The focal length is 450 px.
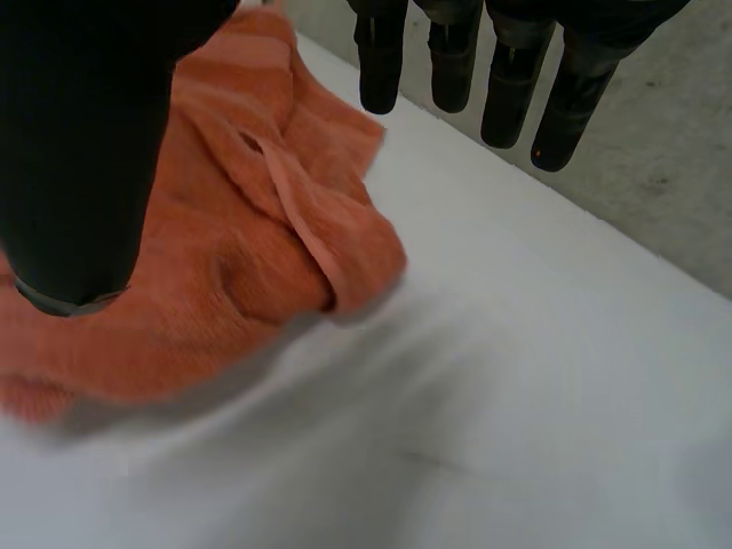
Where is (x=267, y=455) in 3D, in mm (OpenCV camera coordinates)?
(-42, 82, 199)

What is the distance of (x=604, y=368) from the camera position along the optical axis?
33.2cm

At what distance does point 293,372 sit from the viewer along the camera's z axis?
0.782 feet

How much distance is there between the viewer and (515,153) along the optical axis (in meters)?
0.662

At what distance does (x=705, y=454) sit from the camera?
0.971 feet

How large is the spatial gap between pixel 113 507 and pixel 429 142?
1.782 feet

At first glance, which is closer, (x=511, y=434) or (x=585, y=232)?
(x=511, y=434)

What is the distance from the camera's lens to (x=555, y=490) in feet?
0.769

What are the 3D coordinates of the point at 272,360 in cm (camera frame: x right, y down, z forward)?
(-4.8, 4.8, 24.0)

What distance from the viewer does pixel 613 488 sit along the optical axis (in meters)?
0.247

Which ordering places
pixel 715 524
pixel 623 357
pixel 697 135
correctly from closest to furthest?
1. pixel 715 524
2. pixel 623 357
3. pixel 697 135

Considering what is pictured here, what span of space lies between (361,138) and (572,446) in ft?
1.188

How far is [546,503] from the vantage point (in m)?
0.226

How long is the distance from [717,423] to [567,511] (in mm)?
188

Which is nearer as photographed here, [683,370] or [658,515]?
[658,515]

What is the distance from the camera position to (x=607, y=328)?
1.247 feet

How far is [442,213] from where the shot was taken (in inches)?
17.40

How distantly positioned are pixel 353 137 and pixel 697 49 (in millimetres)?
398

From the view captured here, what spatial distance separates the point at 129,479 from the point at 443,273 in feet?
0.828

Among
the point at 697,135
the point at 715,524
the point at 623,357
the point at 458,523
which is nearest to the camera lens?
the point at 458,523

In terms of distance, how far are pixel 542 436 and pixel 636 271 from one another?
0.336 meters

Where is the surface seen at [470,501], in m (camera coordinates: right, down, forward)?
(0.052, 0.110, 0.213)

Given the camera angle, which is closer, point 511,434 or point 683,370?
point 511,434
